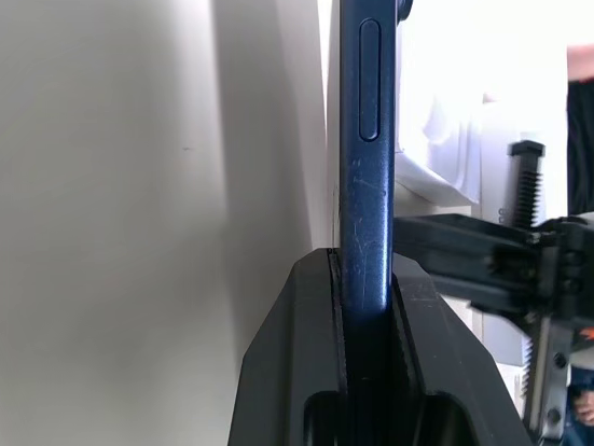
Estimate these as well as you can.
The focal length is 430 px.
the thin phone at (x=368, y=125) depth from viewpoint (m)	0.075
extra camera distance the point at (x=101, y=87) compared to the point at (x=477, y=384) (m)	0.026
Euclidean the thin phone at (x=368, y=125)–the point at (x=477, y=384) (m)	0.045
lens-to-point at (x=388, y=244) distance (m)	0.074
